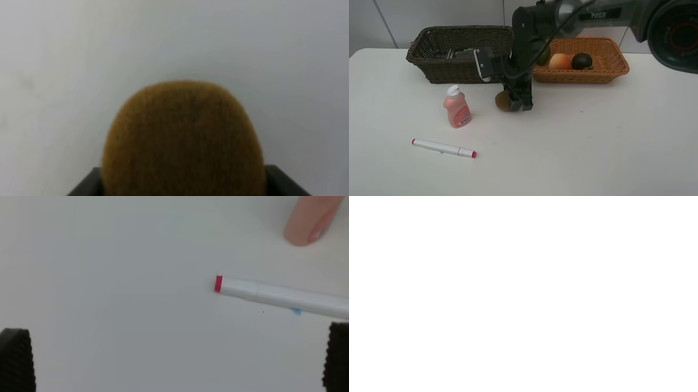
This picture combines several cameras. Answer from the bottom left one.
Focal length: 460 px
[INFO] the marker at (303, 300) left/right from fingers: Right by 4.7 inches
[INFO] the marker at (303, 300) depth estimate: 16.0 inches
